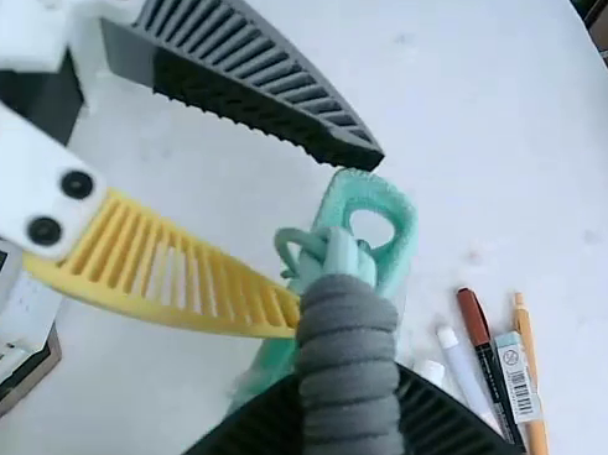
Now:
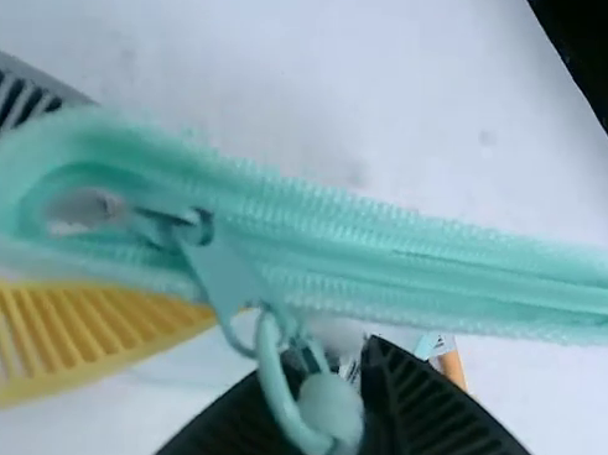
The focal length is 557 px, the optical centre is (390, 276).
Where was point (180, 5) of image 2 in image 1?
[370, 98]
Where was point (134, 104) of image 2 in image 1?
[325, 170]
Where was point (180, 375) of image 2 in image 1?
hidden
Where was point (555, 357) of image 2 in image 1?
out of view
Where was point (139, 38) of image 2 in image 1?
hidden
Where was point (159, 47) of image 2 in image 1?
hidden
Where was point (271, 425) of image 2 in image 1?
on the gripper
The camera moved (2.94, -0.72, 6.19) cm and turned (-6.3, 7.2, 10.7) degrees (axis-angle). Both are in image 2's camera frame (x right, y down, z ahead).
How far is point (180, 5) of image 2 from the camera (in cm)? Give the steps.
Match in image 1: (370, 98)
Lens distortion: small
Without the rotation = (370, 98) rotated by (6.3, -7.2, -10.7) degrees = (256, 38)
Parallax in x = 256 − 180 = 76 px
Pixels from centre = 256 − 390 = -134 px
Depth = (focal length × move right − pixels from centre × move ahead) ÷ parallax = (557 × 2.94 − (-134) × 6.19) ÷ 76 = (1637.58 − (-829.46)) ÷ 76 = 2467.04 ÷ 76 = 32.5 cm
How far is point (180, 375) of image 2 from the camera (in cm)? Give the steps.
Match in image 1: hidden, so can't triangulate
Depth ≈ 27.4 cm
